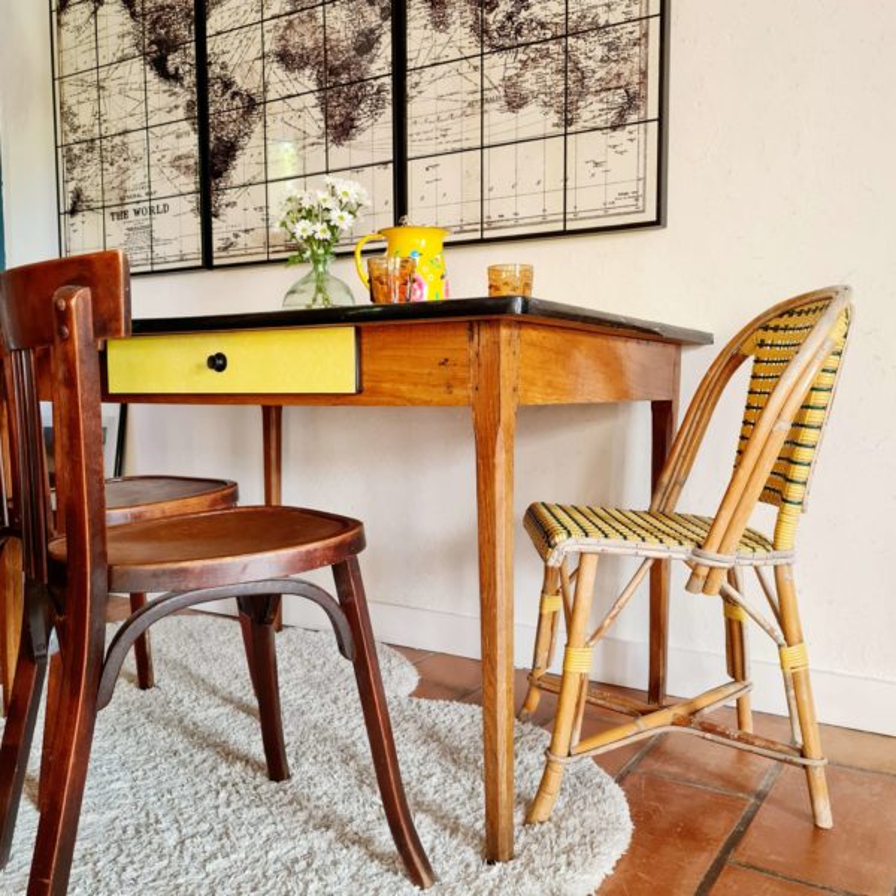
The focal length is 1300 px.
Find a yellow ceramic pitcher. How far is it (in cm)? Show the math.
Pixel: (414, 250)
Edge pixels: (369, 233), (447, 278)
Span in the image = √((447 − 369)² + (278 − 233)²) = 90 px
Actual span ≈ 17.5 cm
Depth = focal length × actual span ÷ span in the image = 1300 × 17.5 ÷ 90 = 252.8 cm
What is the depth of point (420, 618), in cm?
310.6
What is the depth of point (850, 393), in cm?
255.8
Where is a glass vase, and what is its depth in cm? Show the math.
Pixel: (318, 287)
Edge pixels: (284, 297), (347, 284)
Span in the image = √((347 − 284)² + (297 − 284)²) = 64 px
Actual span ≈ 13.4 cm
Depth = focal length × actual span ÷ span in the image = 1300 × 13.4 ÷ 64 = 272.2 cm
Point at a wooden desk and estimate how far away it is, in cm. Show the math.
Pixel: (495, 392)
Edge pixels: (414, 306), (651, 696)
Span in the image = √((651 − 414)² + (696 − 306)²) = 456 px
Actual span ≈ 71.0 cm
Depth = focal length × actual span ÷ span in the image = 1300 × 71.0 ÷ 456 = 202.4 cm
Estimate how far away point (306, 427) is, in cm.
327.7
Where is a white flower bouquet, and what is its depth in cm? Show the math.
Pixel: (321, 218)
Edge pixels: (287, 263), (354, 182)
Span in the image = √((354 − 287)² + (263 − 182)²) = 105 px
Actual span ≈ 21.7 cm
Depth = focal length × actual span ÷ span in the image = 1300 × 21.7 ÷ 105 = 268.7 cm
